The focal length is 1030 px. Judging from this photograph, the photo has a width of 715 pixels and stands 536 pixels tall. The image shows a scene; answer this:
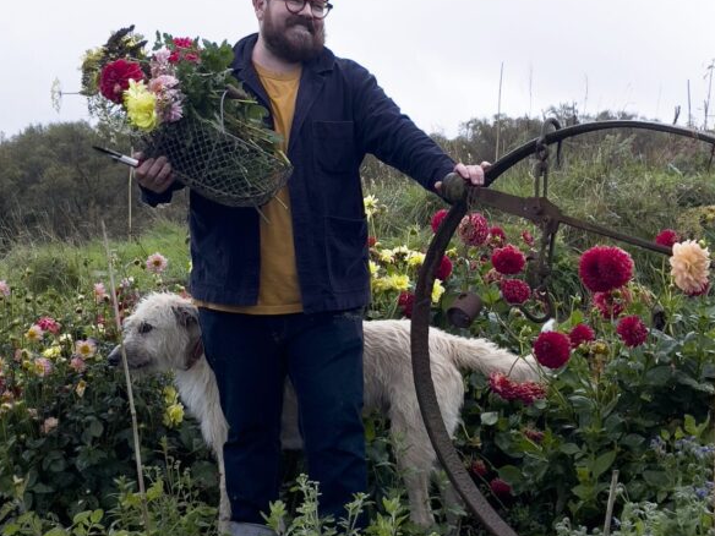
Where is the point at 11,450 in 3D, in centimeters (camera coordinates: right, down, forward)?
(-166, 88, 501)

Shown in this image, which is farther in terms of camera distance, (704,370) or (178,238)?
(178,238)

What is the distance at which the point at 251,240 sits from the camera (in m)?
4.12

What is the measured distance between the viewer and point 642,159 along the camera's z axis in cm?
1020

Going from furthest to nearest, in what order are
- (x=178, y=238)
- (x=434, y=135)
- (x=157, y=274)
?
(x=434, y=135)
(x=178, y=238)
(x=157, y=274)

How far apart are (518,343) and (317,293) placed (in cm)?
193

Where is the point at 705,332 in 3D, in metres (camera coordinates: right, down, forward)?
(1.69, 0.31, 4.97)

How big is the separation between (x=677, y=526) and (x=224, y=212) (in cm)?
209

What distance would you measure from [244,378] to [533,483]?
1.42 m

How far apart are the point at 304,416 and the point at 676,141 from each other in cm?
769

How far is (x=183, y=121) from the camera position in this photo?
3.89 m

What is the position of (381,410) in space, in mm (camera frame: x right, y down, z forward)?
(113, 676, 4891)

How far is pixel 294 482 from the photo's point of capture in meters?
4.93

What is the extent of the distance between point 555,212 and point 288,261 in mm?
1120

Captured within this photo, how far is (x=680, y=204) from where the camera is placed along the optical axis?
28.4 ft

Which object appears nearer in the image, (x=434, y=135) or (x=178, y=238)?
(x=178, y=238)

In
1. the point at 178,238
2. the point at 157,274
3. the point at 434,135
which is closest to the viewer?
the point at 157,274

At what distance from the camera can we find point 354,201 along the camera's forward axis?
431 centimetres

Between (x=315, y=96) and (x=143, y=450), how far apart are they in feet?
6.42

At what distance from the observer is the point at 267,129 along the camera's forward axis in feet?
13.0

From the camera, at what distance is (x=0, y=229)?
46.8 feet

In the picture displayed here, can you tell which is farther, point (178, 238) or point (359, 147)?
point (178, 238)

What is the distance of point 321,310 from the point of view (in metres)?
4.09
